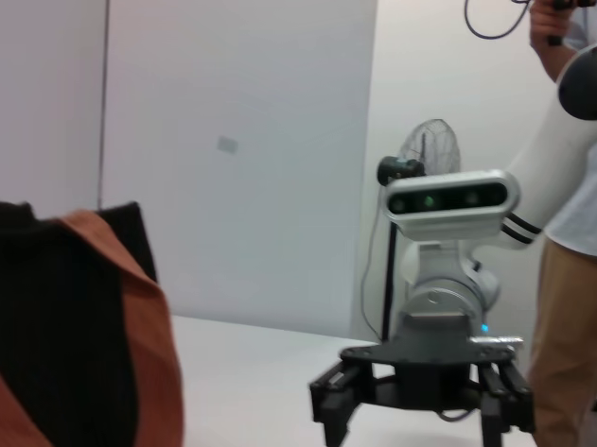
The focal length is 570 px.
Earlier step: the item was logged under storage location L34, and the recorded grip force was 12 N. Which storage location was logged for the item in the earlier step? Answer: The logged storage location was L34.
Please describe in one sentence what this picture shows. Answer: The picture shows a white robot arm with a dark two-fingered gripper above a white surface, with a black and orange-brown item at the left, a fan in the background and a partly visible person at the right.
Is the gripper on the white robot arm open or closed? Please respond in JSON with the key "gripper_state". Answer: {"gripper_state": "open"}
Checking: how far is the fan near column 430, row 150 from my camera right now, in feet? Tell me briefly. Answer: Looks like 7.0 feet.
